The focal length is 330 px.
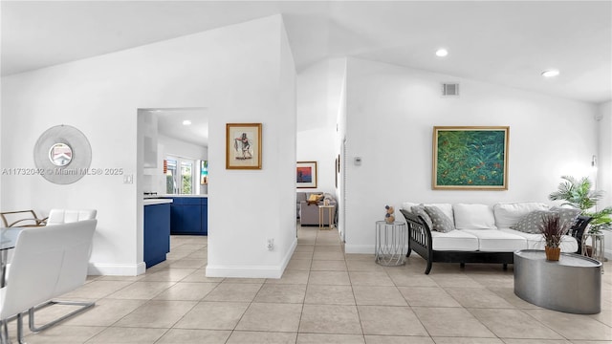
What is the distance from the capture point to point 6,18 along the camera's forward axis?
3.14m

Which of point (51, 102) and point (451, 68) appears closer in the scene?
point (51, 102)

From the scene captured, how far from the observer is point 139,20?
3486 millimetres

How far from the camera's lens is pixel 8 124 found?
4102 millimetres

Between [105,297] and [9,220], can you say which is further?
[9,220]

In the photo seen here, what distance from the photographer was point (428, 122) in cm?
521

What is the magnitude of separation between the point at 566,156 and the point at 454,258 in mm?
2777

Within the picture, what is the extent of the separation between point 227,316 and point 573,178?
212 inches

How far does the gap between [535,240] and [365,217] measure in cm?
223

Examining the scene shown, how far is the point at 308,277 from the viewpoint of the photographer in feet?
12.8

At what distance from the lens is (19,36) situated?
136 inches

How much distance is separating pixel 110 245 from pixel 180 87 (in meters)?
2.09

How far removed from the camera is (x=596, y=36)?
3518 mm

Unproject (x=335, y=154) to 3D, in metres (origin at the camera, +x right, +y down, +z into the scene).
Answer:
(0.88, -0.54, 9.92)

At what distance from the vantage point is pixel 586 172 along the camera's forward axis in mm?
5098

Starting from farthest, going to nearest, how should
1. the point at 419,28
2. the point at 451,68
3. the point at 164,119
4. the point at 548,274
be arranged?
the point at 164,119 → the point at 451,68 → the point at 419,28 → the point at 548,274

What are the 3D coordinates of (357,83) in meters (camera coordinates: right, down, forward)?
(0.83, -1.43, 5.29)

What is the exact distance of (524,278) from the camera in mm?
3180

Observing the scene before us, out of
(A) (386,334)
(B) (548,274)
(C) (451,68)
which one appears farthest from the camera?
(C) (451,68)

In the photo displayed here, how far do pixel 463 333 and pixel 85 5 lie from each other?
4.35m

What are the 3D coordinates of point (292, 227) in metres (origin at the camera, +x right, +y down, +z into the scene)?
(-0.23, 0.93, 5.42)

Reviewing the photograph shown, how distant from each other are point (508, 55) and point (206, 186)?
959cm

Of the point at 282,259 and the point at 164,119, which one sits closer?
the point at 282,259
